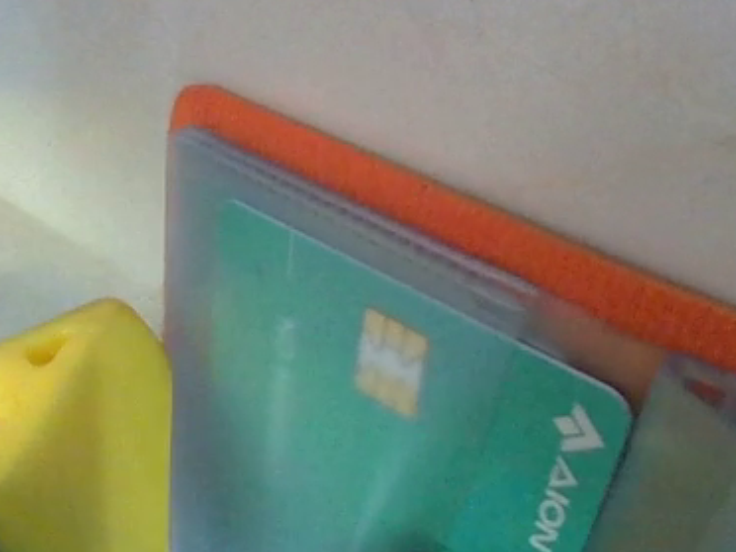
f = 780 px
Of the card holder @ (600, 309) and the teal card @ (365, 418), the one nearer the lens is the card holder.
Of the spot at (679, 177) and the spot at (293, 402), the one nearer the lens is the spot at (679, 177).
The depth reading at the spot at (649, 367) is 0.070 metres.
